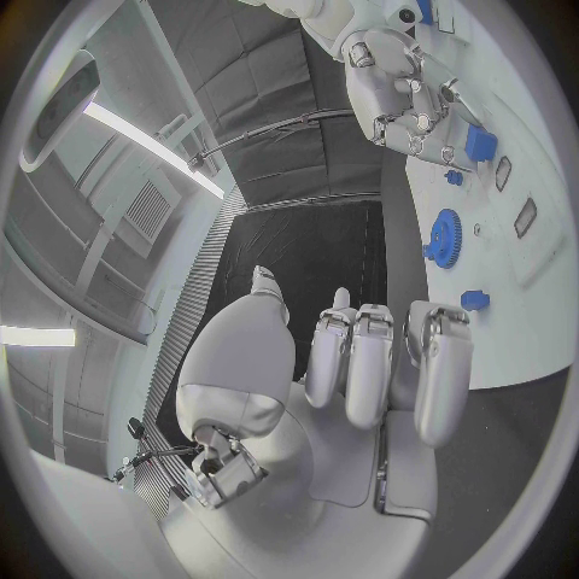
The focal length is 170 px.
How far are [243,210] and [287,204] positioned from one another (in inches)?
19.85

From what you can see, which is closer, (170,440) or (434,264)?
(434,264)

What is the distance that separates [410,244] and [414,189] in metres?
0.100

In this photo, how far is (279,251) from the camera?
3.530 feet

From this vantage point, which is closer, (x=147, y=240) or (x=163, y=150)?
(x=163, y=150)

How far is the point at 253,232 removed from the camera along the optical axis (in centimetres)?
125.6

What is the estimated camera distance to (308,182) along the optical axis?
1.161 metres

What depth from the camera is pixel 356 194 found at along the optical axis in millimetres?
1062

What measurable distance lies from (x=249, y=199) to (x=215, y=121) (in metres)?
0.646

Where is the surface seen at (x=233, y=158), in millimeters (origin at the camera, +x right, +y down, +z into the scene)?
(-484, -878, 1131)

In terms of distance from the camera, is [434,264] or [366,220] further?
[366,220]

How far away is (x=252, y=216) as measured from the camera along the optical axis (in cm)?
133.8

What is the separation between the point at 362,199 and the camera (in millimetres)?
1005

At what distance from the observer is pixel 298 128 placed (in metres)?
0.884

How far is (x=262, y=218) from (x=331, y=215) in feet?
1.862

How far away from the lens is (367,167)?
3.001 ft

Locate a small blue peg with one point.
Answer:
(474, 299)

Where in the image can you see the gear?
[443,233]

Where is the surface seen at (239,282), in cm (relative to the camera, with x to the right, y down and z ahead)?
(-37.6, -4.6, 113.0)
